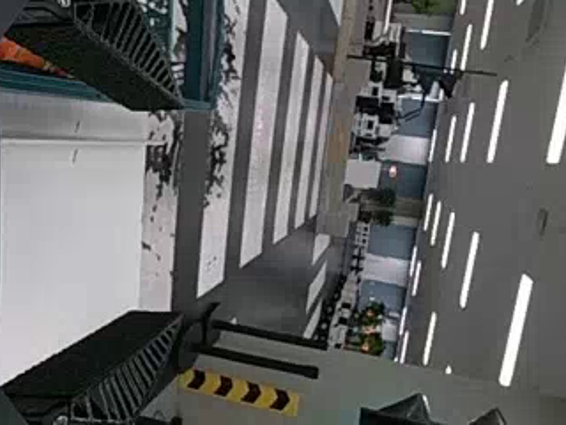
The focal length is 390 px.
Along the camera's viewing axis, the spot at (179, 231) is 2.3 m out.
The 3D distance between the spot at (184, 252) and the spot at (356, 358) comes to 1.6 m.
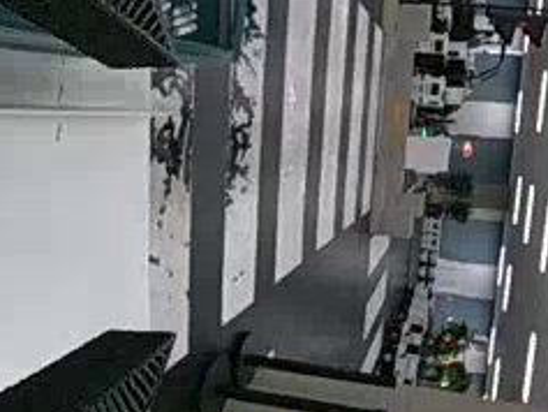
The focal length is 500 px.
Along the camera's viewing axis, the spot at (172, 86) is 2.0 m out.
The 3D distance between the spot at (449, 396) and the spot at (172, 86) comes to 2.3 m.
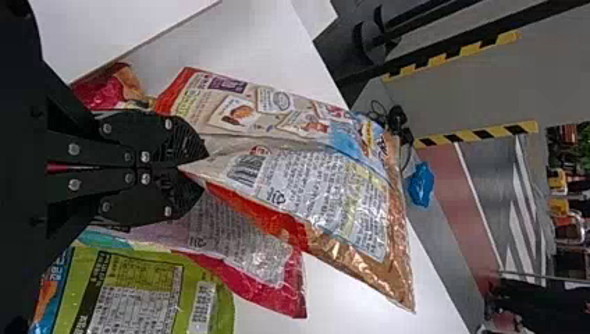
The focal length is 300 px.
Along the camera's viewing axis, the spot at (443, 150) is 3.0 m out.
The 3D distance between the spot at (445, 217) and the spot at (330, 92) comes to 2.8 m.
